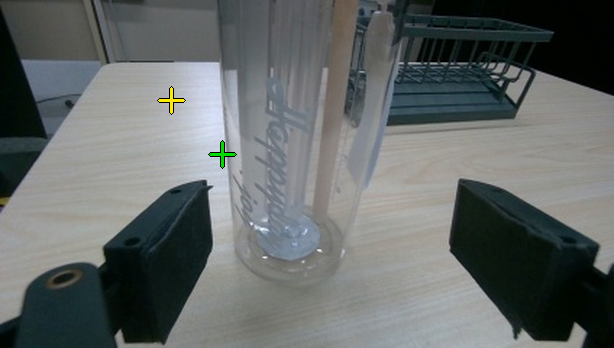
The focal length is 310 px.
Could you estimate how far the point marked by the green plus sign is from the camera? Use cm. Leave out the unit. 28
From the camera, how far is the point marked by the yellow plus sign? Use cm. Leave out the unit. 36
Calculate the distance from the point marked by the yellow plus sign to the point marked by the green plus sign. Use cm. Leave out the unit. 14
